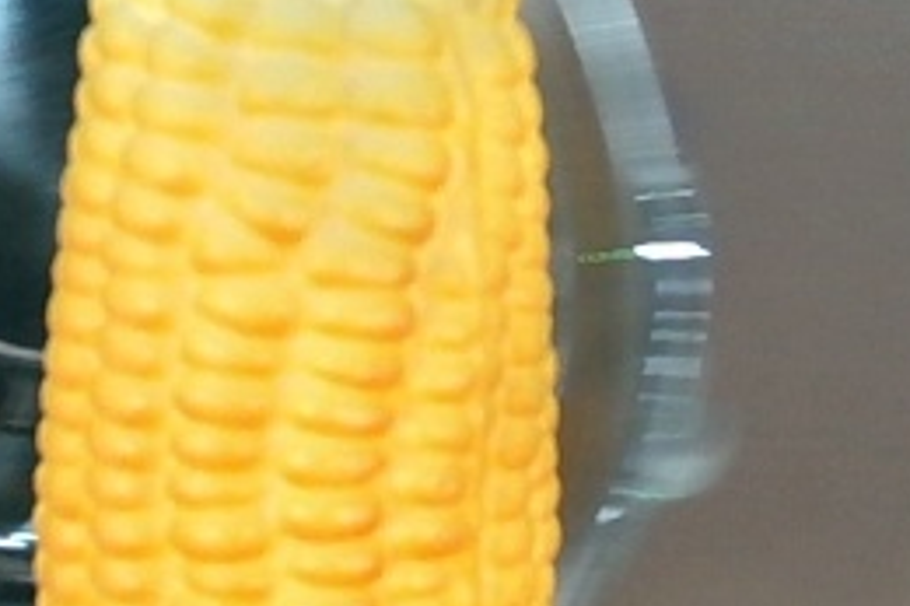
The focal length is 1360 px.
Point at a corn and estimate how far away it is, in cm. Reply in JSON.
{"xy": [295, 345], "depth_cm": 9.6}
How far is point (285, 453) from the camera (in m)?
0.097
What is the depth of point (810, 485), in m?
0.340
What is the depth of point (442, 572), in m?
0.102
